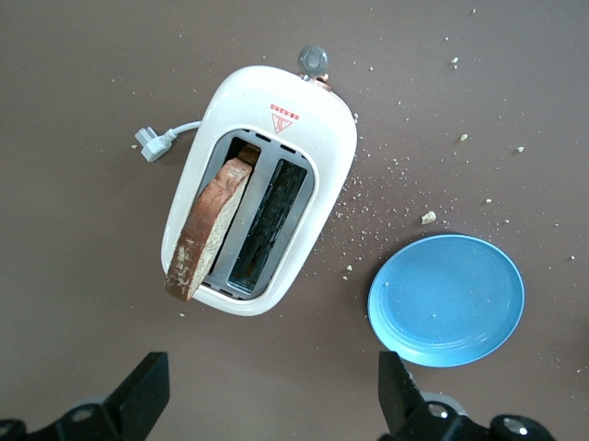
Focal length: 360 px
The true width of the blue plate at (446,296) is 7.8 in.
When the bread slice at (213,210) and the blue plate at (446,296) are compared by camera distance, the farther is the blue plate.
